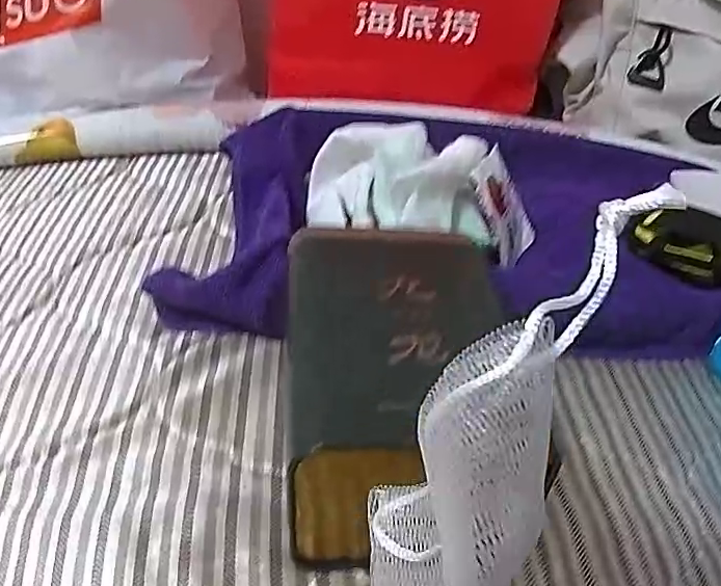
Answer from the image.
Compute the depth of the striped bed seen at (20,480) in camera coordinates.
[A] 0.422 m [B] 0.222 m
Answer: B
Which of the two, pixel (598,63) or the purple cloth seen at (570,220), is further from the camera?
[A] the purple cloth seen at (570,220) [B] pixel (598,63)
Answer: B
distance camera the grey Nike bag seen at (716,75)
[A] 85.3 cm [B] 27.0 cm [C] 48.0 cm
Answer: C
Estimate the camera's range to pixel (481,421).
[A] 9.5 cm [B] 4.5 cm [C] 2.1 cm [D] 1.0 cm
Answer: A
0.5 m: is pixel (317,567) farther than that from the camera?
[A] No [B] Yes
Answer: A
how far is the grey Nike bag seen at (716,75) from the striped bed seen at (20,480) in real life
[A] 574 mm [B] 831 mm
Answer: A
